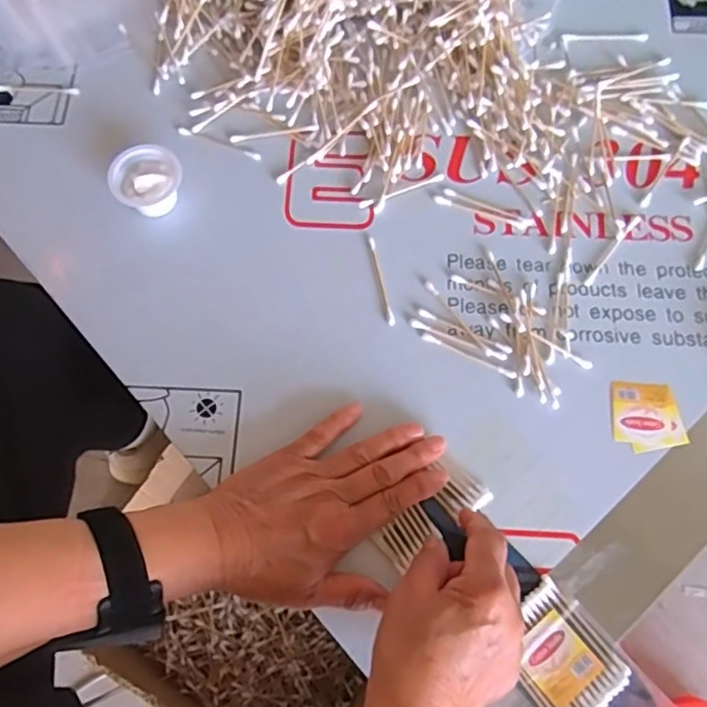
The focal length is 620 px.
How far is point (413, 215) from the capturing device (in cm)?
49.5

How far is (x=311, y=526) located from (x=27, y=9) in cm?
50.2

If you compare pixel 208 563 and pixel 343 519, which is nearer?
pixel 208 563

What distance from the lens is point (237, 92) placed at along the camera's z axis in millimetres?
522

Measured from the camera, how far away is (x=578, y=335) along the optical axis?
0.461m

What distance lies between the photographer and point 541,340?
45.6cm

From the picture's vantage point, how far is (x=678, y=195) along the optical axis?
50.4cm

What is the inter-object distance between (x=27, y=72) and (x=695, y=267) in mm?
568

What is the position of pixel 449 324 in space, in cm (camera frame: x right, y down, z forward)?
(7.0, -2.1, 46.3)

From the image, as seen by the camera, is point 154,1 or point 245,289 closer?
point 245,289

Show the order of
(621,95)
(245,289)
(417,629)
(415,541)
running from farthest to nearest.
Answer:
(621,95), (245,289), (415,541), (417,629)

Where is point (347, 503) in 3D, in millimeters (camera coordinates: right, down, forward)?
(-4, 97, 397)

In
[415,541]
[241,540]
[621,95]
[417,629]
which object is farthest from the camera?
[621,95]

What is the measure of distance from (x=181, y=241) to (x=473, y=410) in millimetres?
259

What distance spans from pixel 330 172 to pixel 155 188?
0.137 meters

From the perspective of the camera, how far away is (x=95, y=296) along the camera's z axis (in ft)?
1.531

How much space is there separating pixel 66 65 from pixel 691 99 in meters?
0.522

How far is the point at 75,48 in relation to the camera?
539 millimetres

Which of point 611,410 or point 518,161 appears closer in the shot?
point 611,410

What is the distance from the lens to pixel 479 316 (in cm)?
46.7

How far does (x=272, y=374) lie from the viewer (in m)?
0.447

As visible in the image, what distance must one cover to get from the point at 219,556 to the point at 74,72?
0.432 meters

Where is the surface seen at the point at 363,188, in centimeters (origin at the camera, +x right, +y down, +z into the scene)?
(0.7, -12.9, 49.8)
